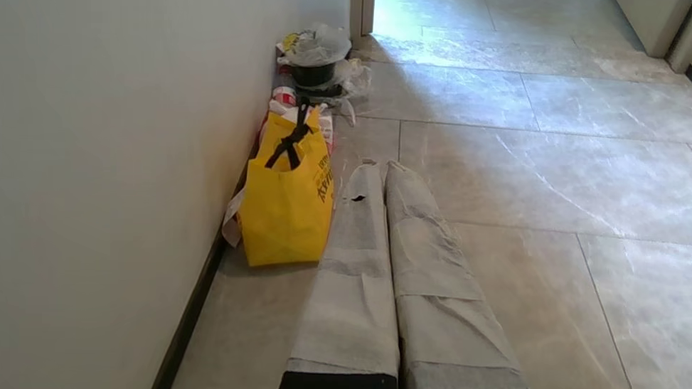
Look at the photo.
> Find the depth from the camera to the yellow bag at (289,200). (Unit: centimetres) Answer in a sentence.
Its depth is about 81.3 centimetres.
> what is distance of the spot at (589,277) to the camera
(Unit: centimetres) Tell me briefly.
Estimated at 95.4 centimetres.
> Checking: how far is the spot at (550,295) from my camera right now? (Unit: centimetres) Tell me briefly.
91.7 centimetres, roughly.
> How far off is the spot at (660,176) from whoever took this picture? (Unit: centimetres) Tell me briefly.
121.1 centimetres, roughly.
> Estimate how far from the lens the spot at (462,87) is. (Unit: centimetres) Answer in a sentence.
It's about 154.6 centimetres away.
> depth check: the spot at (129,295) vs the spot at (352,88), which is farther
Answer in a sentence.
The spot at (352,88) is more distant.
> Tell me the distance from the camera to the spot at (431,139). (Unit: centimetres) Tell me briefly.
131.2 centimetres from the camera.
